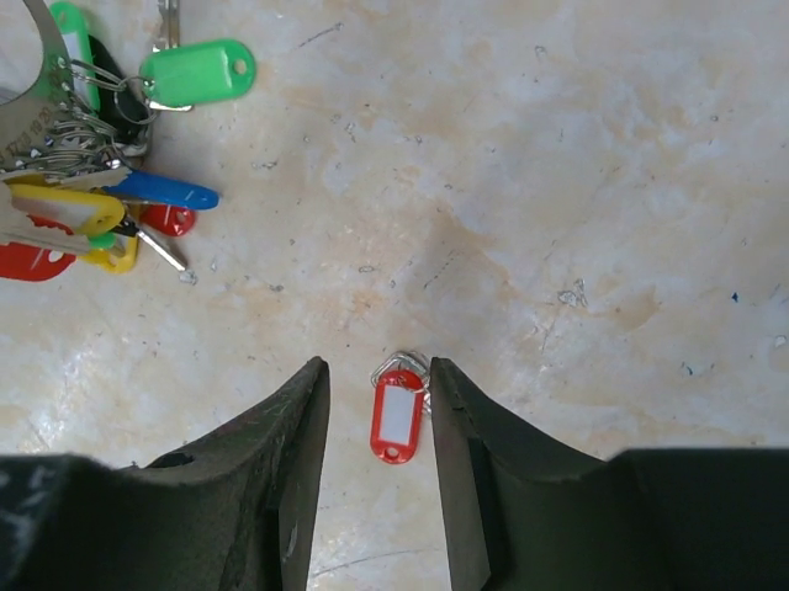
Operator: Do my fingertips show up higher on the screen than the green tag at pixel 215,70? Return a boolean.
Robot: False.
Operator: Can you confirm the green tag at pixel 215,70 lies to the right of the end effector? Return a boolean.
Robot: False
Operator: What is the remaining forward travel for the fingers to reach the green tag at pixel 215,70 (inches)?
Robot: Approx. 4.6 inches.
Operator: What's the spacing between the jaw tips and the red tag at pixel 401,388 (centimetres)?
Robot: Approx. 7.5 centimetres.
